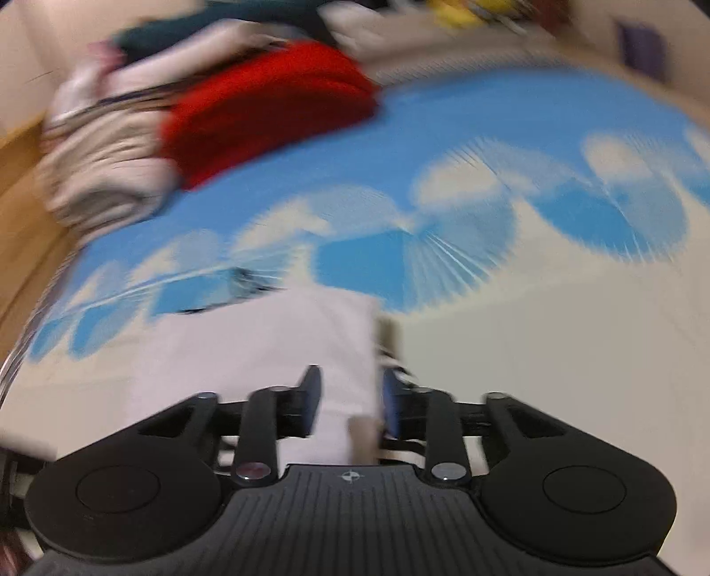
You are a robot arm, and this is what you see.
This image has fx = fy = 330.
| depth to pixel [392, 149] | 57.2 cm. |
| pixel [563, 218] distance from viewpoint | 32.1 cm. |
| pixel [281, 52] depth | 65.4 cm. |
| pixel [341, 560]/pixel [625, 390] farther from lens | Pixel [625, 390]. |
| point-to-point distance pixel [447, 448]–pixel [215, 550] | 5.0 cm. |
